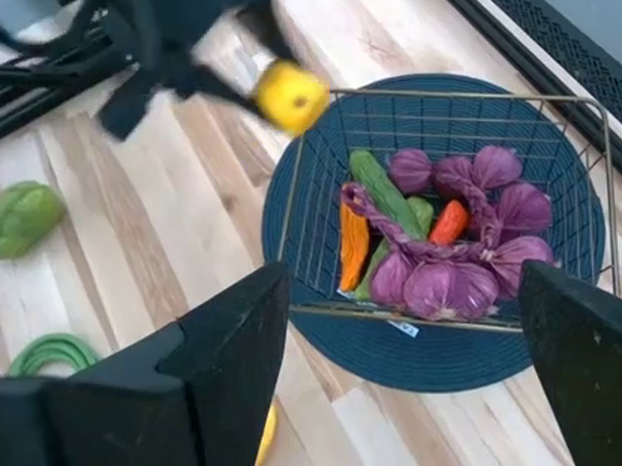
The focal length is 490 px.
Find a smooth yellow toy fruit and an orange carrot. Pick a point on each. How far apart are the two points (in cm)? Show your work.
Smooth yellow toy fruit: pixel (291, 93), depth ≈ 32.7 cm
Orange carrot: pixel (451, 221), depth ≈ 51.6 cm
Offset across the image ≈ 17.2 cm
Depth offset = 51.6 − 32.7 = 18.9 cm
Straight-line distance = √(offset across the image² + depth offset²) = √(17.2² + 18.9²) = 25.6 cm
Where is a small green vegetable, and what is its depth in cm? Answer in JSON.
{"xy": [26, 212], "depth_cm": 57.7}
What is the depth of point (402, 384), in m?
0.486
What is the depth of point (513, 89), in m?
0.606
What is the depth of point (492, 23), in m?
0.628
